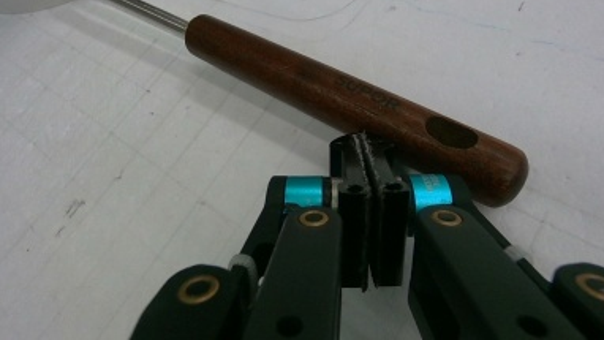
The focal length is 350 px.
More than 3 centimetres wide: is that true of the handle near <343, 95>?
no
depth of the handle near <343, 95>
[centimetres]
10.7 centimetres.
